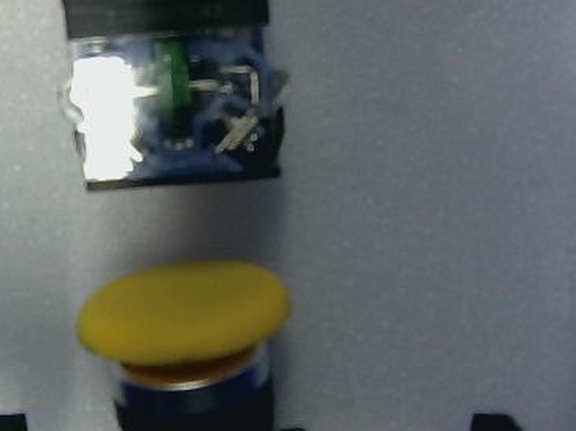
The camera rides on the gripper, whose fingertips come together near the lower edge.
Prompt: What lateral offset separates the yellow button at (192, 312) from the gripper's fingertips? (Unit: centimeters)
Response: left: 1.3

